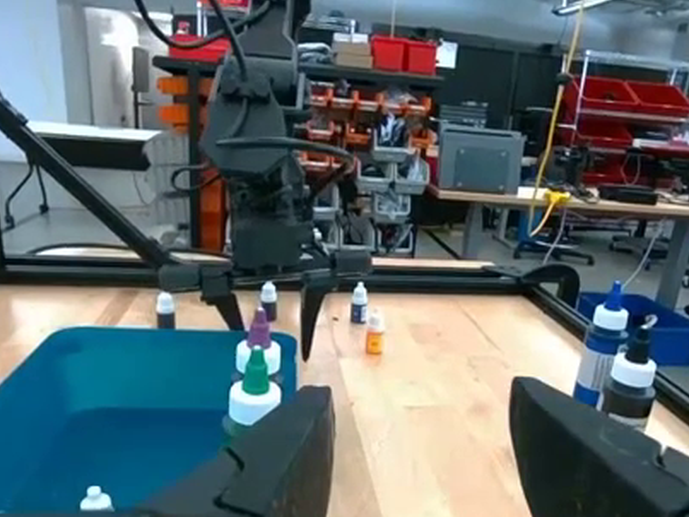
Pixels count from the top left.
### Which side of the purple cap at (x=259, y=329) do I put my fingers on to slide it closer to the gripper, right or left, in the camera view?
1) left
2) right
1

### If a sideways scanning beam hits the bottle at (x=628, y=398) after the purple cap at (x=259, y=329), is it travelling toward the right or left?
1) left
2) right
2

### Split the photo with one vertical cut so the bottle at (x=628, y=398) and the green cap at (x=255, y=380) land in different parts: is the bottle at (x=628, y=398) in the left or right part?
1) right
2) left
1

